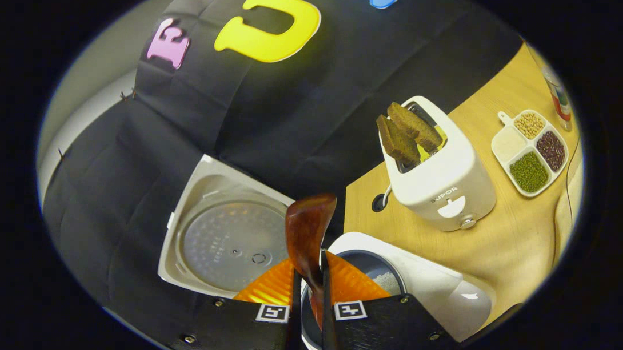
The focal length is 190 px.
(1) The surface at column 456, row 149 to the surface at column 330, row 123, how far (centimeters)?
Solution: Roughly 49.5 cm
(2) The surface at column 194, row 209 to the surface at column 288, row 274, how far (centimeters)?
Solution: Roughly 17.5 cm
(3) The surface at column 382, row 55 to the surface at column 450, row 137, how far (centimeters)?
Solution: Roughly 43.4 cm
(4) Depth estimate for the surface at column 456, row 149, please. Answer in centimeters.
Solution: Roughly 17.2 cm
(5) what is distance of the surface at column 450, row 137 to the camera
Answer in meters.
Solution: Roughly 0.189 m
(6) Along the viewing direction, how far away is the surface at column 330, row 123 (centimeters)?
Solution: Roughly 62.2 cm
